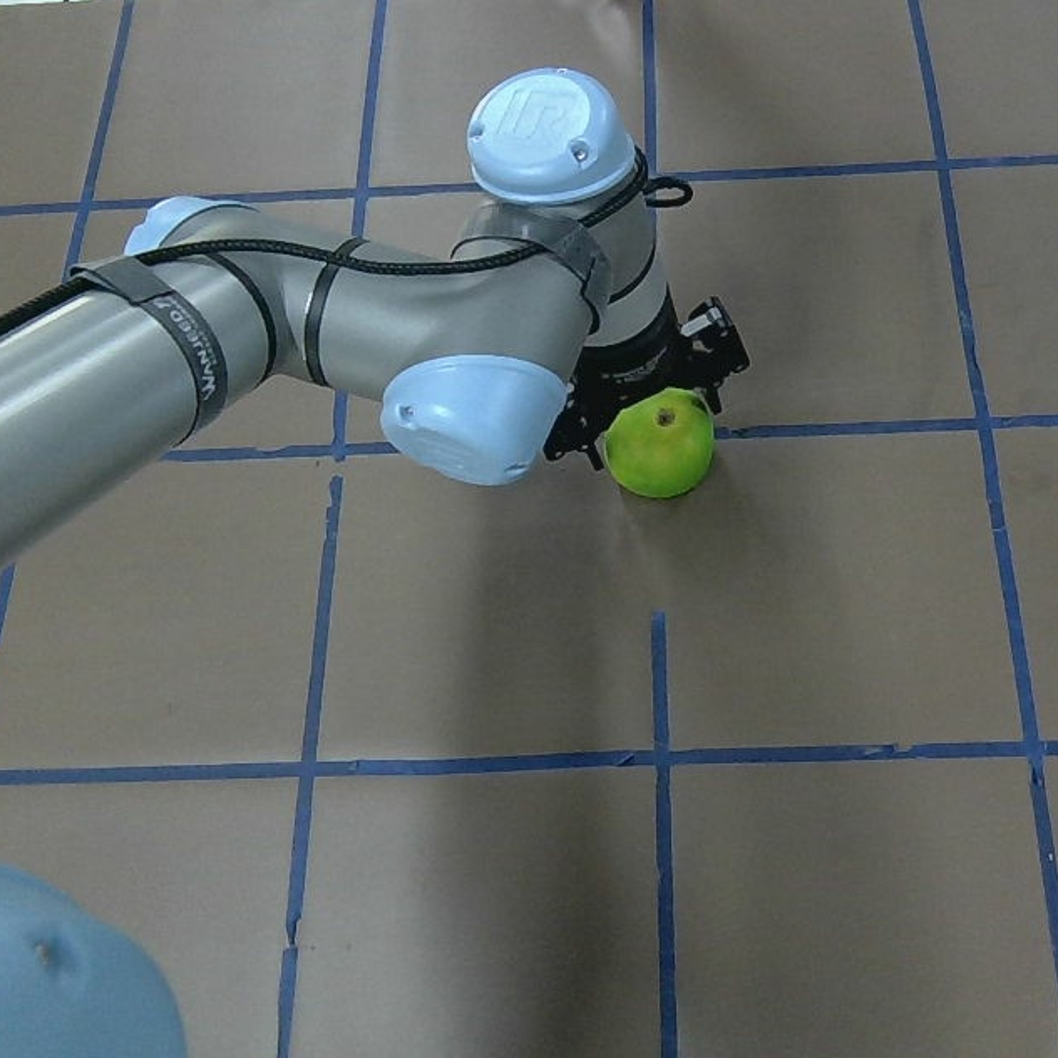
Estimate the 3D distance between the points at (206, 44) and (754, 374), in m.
0.607
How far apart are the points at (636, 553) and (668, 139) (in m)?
0.373
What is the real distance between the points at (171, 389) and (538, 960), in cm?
45.7
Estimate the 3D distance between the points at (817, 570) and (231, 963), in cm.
46.5
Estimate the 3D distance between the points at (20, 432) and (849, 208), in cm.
70.2
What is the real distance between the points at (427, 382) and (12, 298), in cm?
63.6
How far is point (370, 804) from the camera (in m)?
0.781
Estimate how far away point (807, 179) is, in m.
0.979
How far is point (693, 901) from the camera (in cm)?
74.3
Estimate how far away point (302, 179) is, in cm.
99.9
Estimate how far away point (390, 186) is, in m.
0.992
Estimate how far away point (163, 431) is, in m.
0.475
